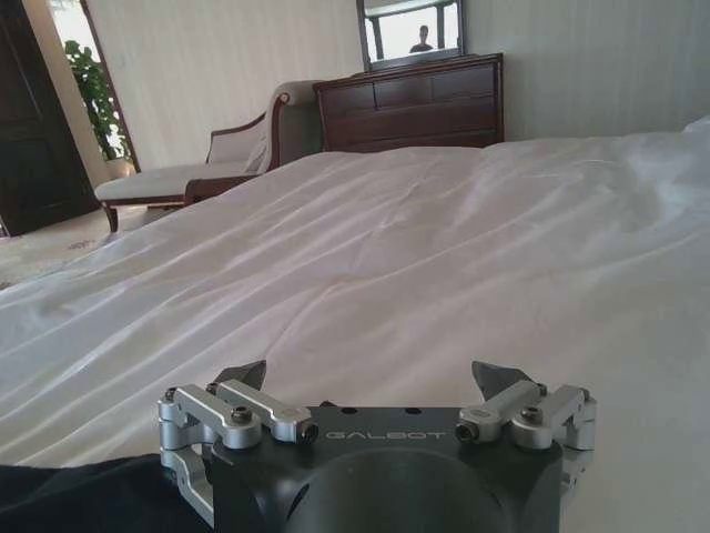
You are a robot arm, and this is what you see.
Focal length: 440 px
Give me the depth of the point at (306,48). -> Its depth is about 3.172 m.
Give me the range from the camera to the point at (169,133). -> Depth: 3.843 m.
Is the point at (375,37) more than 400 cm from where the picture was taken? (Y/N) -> N
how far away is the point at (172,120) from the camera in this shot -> Somewhere near 3.781 m.
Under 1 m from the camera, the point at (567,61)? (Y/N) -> N
